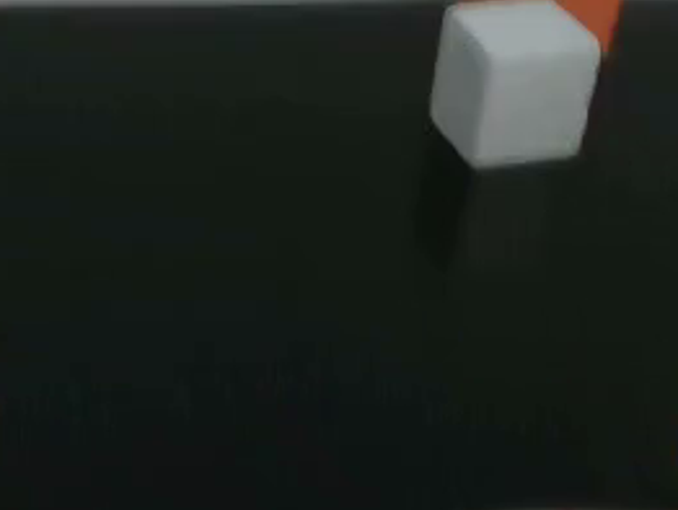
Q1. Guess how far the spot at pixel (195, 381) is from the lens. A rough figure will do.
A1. around 34 cm

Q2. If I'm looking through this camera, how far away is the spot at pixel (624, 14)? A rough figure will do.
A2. around 53 cm

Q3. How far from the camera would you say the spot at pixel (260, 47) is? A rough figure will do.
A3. around 48 cm

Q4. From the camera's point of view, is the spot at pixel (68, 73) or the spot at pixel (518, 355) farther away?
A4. the spot at pixel (68, 73)

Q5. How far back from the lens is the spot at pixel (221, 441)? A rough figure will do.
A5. around 33 cm

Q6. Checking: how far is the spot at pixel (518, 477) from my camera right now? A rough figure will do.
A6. around 33 cm

